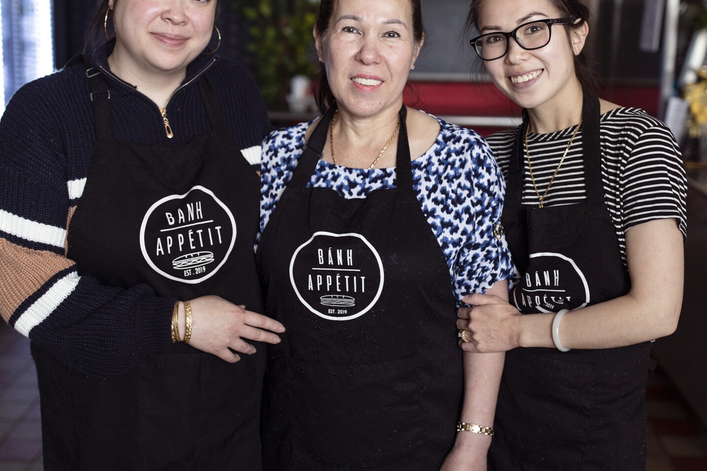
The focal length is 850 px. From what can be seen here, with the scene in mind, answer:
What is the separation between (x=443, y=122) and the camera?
74.2 inches

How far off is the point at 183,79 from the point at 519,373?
100 cm

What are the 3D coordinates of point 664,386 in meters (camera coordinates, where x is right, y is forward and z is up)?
(1.56, 4.35, -0.76)

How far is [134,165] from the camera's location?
5.82ft

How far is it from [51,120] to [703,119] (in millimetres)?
3478

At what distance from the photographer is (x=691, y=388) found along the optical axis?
3764mm

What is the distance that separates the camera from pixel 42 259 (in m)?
1.69

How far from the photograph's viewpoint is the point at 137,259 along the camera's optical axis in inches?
69.4

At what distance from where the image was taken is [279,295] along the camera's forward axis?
1.85 metres

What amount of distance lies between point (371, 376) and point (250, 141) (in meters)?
0.62

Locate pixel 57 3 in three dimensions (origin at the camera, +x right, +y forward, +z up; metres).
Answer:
(-2.49, 7.06, 1.95)

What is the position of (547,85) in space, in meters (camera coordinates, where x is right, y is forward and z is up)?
(0.42, 1.86, 0.33)

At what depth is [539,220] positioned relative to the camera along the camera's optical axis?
1.87 meters

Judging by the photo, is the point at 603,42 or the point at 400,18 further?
the point at 603,42

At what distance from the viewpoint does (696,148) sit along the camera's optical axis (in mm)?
4300

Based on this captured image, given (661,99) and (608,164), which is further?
(661,99)

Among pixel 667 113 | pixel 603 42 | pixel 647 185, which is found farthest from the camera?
pixel 603 42

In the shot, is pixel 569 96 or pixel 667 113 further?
pixel 667 113

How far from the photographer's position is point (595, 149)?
1.82 metres

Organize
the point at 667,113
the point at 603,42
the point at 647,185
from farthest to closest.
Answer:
the point at 603,42 → the point at 667,113 → the point at 647,185

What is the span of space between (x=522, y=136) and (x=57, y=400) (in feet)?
3.94

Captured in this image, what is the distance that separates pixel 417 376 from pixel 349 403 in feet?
0.51

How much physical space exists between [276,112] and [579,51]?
4.26 metres
